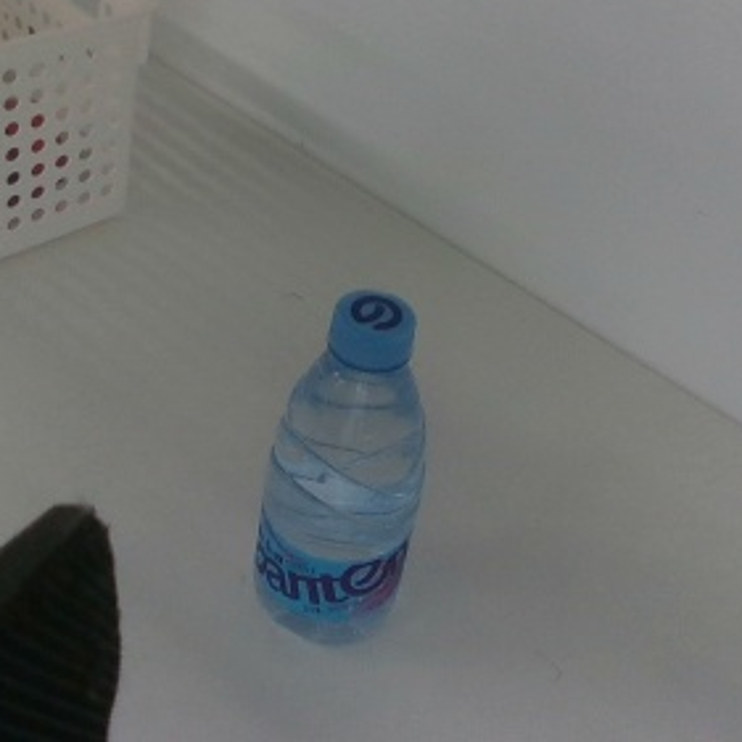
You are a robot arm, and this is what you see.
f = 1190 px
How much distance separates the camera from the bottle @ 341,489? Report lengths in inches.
roughly 18 inches
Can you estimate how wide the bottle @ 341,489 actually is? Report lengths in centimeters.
roughly 6 centimeters
